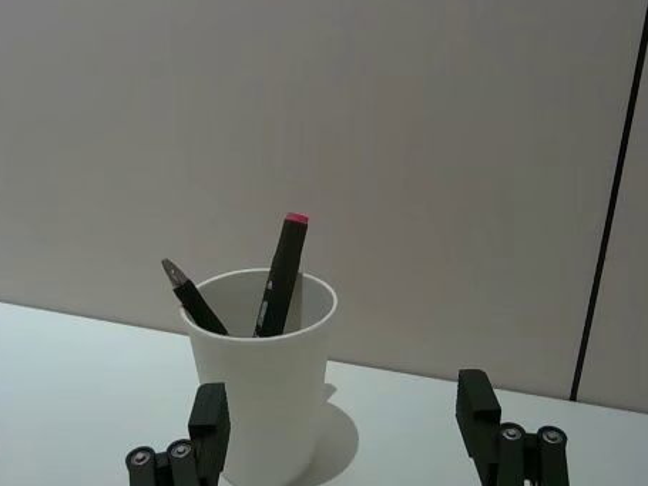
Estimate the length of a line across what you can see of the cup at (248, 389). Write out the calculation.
Actual size ~ 13.0 cm
Endpoints: (236, 485), (265, 267)
Size in the image = sqrt((265 - 236)**2 + (485 - 267)**2) = 220 px
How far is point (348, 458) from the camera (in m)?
0.36
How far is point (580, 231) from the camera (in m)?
0.37
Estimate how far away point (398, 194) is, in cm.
39.7
